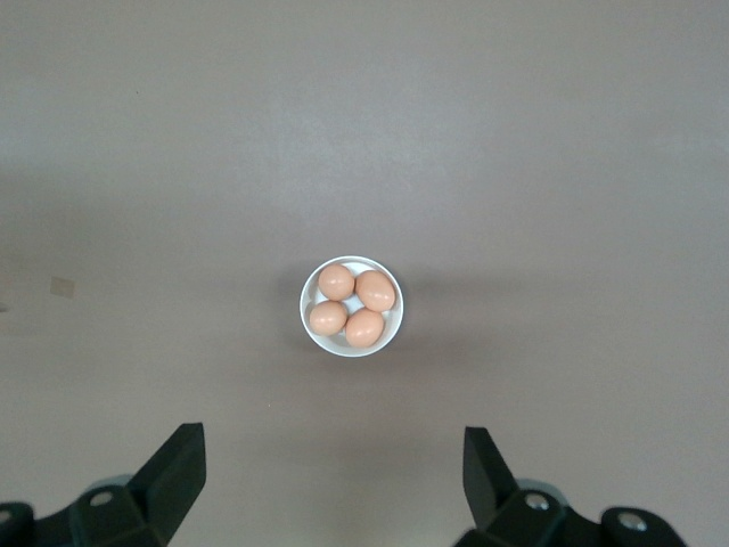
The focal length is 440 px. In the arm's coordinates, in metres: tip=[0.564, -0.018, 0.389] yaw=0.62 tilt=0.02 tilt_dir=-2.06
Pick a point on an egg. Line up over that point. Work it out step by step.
Egg: pixel (376, 291)
Spot straight below the gripper: (360, 288)
Gap right in the image ≈ 0.018 m
Gap up in the image ≈ -0.002 m
Image right, in the arm's axes = (cos(yaw), sin(yaw)) = (cos(0.62), sin(0.62)) = (0.814, 0.581)
Image up, in the arm's axes = (-sin(yaw), cos(yaw)) = (-0.581, 0.814)
Move = gap right × image right + gap up × image up = 0.018 × (0.814, 0.581) + (-0.002) × (-0.581, 0.814) = (0.016, 0.009) m
New position = tip + move = (0.564, -0.018) + (0.016, 0.009) = (0.580, -0.009) m
Length of the move = √(0.016² + 0.009²) = 0.018 m
Already lined up (within 0.02 m)? 0.018 < 0.02, so yes
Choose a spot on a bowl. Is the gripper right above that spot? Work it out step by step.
Bowl: pixel (335, 344)
Spot straight below the gripper: (360, 288)
Gap right in the image ≈ -0.031 m
Gap up in the image ≈ -0.068 m
Image right, in the arm's axes = (cos(yaw), sin(yaw)) = (cos(0.62), sin(0.62)) = (0.814, 0.581)
Image up, in the arm's axes = (-sin(yaw), cos(yaw)) = (-0.581, 0.814)
Move = gap right × image right + gap up × image up = -0.031 × (0.814, 0.581) + (-0.068) × (-0.581, 0.814) = (0.014, -0.073) m
New position = tip + move = (0.564, -0.018) + (0.014, -0.073) = (0.578, -0.091) m
Length of the move = √(0.014² + (-0.073)²) = 0.074 m
Lined up (within 0.02 m)? 0.074 ≥ 0.02, so no
